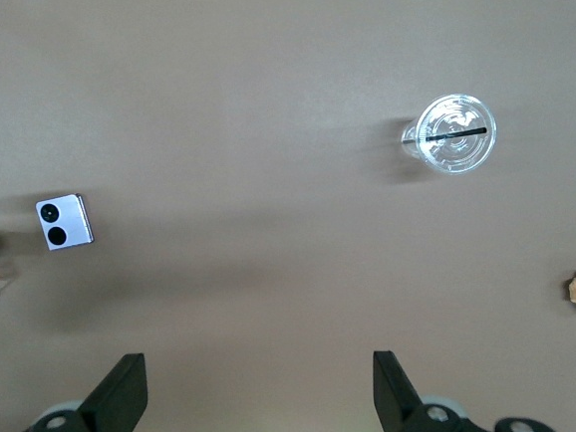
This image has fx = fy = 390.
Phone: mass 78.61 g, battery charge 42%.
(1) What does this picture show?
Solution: Two dark gripper fingers reach over a plain greyish-beige surface with a pale lavender phone on the left and a clear container with a thin black stick or line on the right.
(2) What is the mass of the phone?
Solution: 78.61 g
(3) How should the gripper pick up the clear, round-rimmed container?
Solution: Grip it gently by its sides so it doesn't crack or tip over.
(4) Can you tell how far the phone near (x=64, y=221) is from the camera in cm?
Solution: 64.0 cm
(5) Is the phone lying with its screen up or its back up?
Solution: Back up
